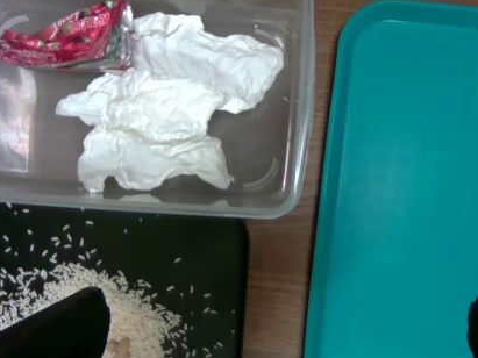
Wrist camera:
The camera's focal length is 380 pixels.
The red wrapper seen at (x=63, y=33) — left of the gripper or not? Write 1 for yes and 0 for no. 1
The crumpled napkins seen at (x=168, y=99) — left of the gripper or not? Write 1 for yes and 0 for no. 1
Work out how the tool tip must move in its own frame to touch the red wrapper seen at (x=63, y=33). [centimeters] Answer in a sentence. The gripper should go 19.4cm left, 4.1cm up and 27.0cm forward.
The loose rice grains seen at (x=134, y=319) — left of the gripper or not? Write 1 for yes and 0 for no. 1
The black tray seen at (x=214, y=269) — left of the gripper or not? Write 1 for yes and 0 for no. 1
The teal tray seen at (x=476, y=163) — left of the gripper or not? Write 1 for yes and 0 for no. 0
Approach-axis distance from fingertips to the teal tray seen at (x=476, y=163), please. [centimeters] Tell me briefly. About 24.9cm, forward only.
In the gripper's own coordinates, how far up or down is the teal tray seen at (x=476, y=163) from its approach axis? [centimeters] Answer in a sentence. The TCP, moving up or down in the end effector's frame to center on the teal tray seen at (x=476, y=163), needs to go 7.1cm down.
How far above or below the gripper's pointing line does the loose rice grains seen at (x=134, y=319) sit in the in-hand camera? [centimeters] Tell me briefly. About 19.7cm down.
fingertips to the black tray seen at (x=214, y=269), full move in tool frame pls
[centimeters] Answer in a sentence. The hand-frame displacement from the fingertips to the black tray seen at (x=214, y=269) is 7.0cm left, 15.7cm down and 20.3cm forward.
